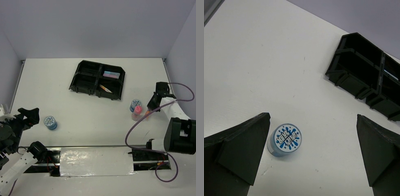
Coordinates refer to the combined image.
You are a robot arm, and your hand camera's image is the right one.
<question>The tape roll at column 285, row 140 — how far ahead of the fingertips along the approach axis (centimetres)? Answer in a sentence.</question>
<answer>Measured along the approach axis, the fingertips are short of the tape roll at column 285, row 140 by 6.7 cm.</answer>
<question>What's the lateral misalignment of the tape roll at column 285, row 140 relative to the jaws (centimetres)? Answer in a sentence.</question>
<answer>With respect to the gripper tips, the lateral displacement of the tape roll at column 285, row 140 is 6.5 cm left.</answer>
